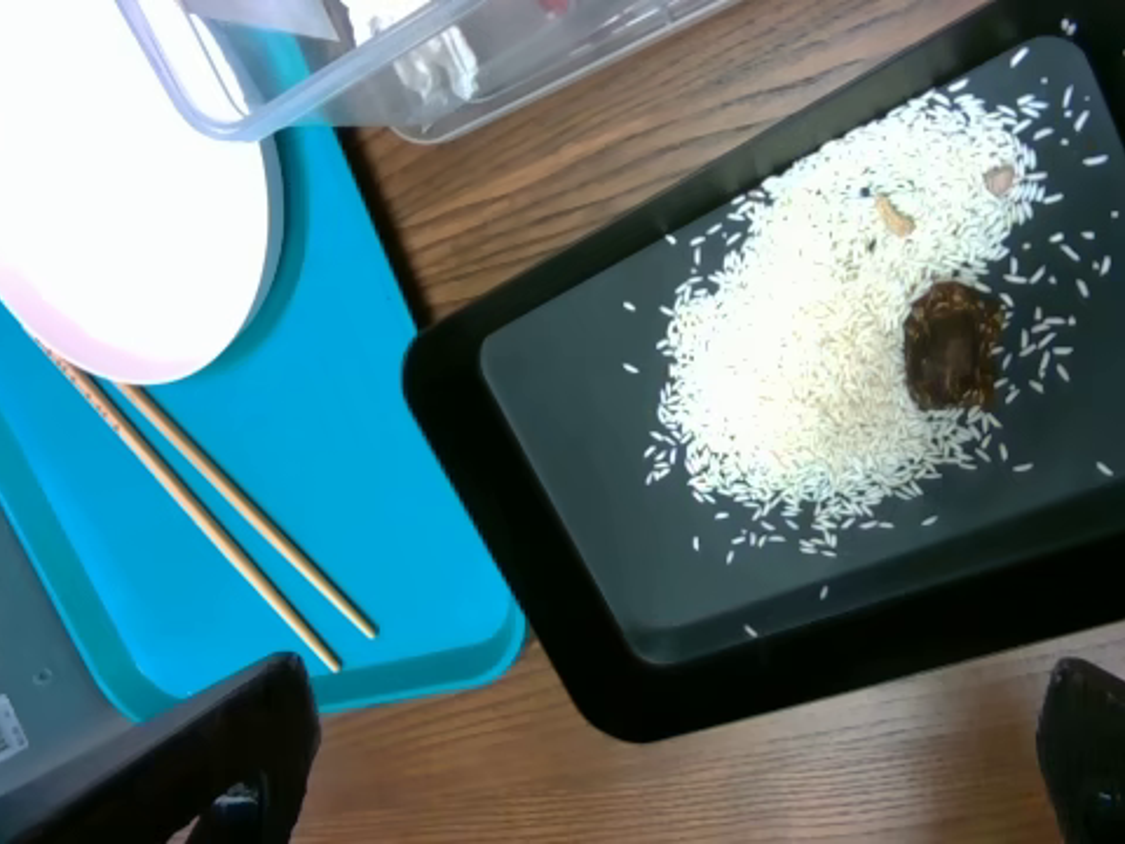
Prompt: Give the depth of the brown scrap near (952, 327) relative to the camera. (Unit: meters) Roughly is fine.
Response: 0.26

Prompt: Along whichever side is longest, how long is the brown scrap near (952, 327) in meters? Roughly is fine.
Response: 0.04

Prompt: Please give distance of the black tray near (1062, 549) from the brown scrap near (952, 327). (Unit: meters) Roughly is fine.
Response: 0.09

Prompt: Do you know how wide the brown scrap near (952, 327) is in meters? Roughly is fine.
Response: 0.03

